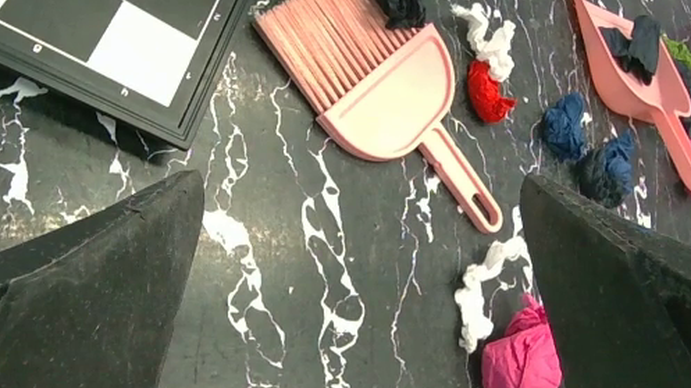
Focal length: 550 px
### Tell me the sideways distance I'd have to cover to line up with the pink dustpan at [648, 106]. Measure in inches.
right: 9.9 inches

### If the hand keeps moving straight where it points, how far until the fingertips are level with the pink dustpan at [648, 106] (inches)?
9.5 inches

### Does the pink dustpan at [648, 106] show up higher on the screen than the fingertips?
yes

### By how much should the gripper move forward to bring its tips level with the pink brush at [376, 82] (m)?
0.145 metres

